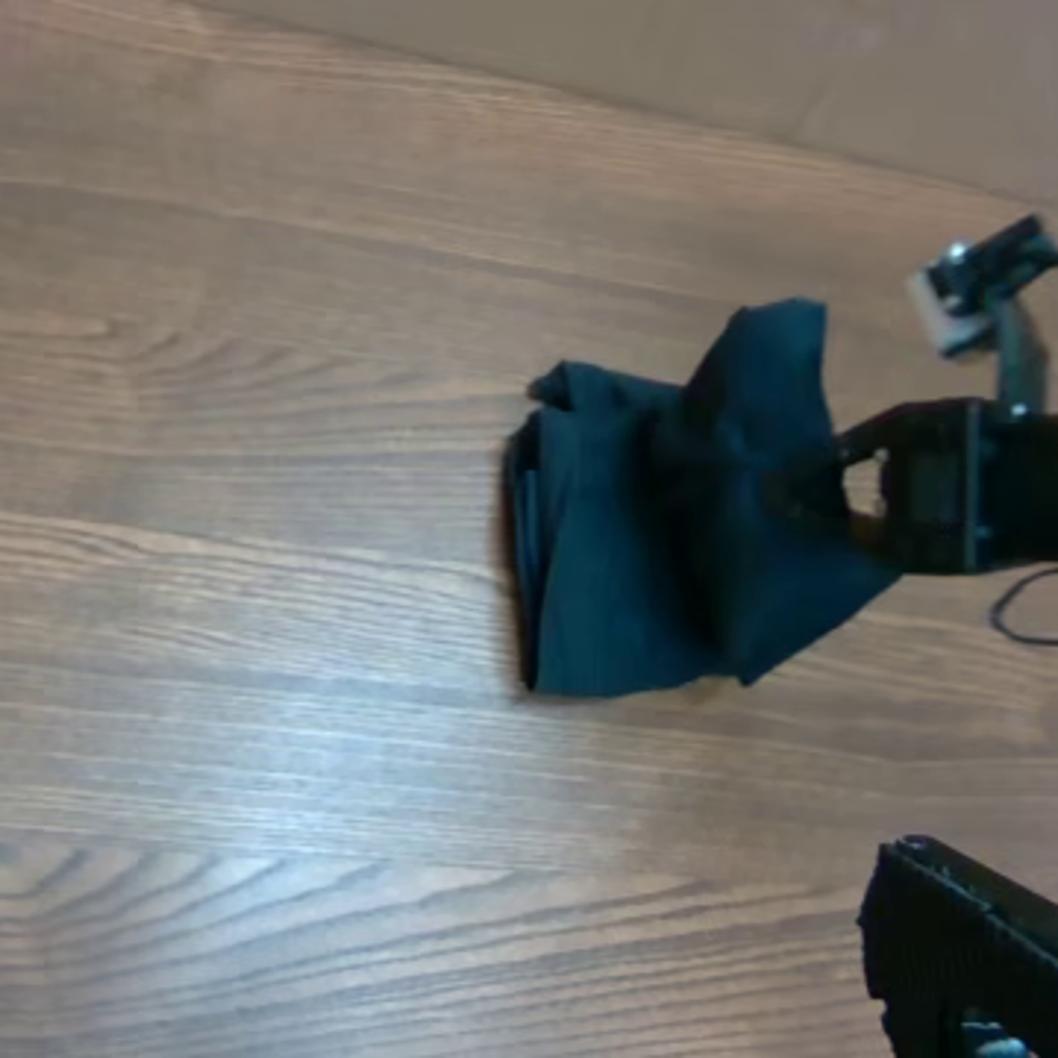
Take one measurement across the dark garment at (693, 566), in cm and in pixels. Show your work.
True span ~ 18.2 cm
Edge pixels: (643, 380), (723, 675)
Span in the image = sqrt((723 - 643)**2 + (675 - 380)**2) = 306 px
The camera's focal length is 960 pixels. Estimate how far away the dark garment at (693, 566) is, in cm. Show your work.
Distance = focal length * true span / span in the image = 960 * 18.2 / 306 = 57.1 cm
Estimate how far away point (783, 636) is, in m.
0.475
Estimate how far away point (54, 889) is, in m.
0.436
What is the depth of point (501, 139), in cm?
66.1
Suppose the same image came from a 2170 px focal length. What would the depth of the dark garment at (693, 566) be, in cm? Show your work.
Distance = focal length * true span / span in the image = 2170 * 18.2 / 306 = 129.1 cm
